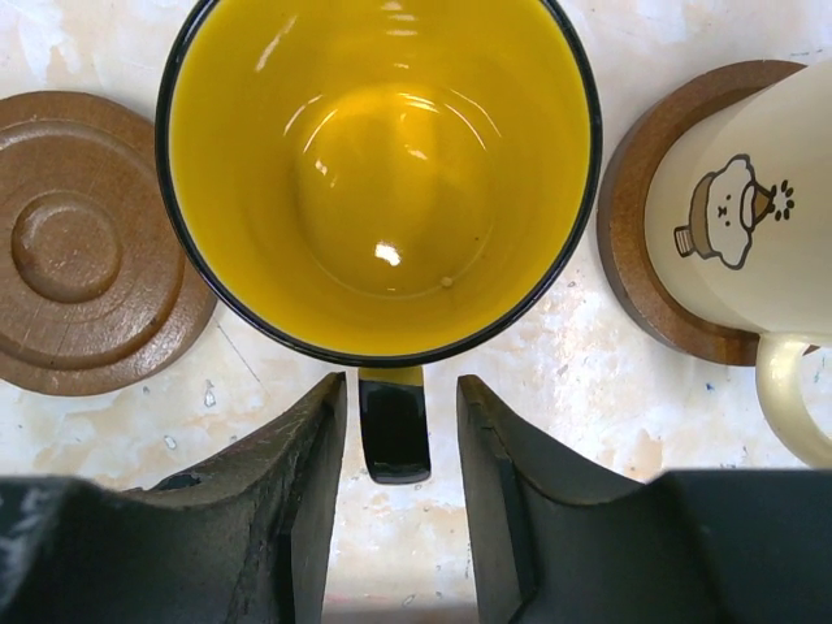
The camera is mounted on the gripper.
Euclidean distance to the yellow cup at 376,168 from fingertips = 7 cm
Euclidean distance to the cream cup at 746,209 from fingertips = 10 cm
